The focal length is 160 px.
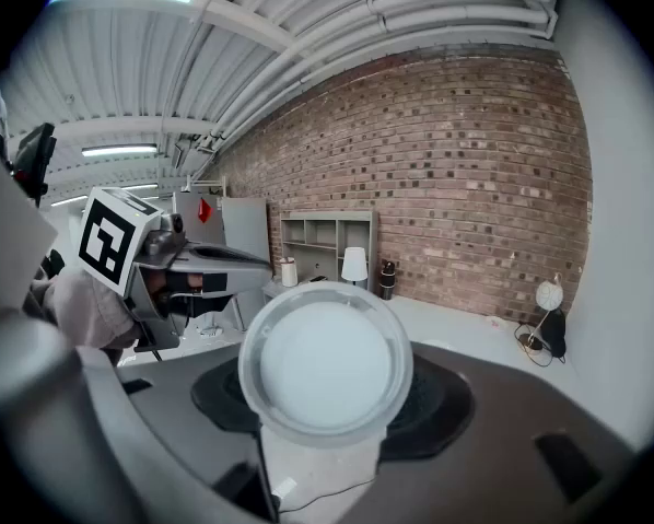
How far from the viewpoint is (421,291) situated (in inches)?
39.53

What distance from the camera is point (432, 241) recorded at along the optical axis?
89.7cm

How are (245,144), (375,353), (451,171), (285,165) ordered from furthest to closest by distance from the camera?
1. (245,144)
2. (285,165)
3. (451,171)
4. (375,353)

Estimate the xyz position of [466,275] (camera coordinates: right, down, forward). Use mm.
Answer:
(825, 79, 808)

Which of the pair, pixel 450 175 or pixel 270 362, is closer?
pixel 270 362

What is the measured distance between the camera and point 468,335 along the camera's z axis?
2.148 ft

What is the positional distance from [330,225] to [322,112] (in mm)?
984

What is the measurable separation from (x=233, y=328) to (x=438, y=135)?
258.0 cm

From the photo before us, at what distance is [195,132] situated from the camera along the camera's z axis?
1627mm

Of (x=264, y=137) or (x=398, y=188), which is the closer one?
(x=398, y=188)

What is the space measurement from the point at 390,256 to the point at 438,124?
0.889 meters

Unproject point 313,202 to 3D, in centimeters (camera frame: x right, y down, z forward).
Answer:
(-11.9, -51.4, 138.8)

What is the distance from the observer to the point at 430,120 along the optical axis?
2.294 feet

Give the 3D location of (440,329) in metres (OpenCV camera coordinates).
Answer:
(0.593, 0.358, 0.735)

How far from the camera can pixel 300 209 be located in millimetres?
1502

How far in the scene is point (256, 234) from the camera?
1682 mm

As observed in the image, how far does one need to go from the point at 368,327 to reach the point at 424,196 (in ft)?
3.480

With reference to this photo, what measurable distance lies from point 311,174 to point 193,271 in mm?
1429

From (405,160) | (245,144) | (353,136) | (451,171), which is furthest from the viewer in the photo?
(245,144)

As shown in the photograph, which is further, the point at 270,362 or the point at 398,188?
the point at 398,188

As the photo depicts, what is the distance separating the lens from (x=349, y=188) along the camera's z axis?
115.2 cm

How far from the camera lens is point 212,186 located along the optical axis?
2.299 meters

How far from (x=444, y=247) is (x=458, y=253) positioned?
0.090 metres
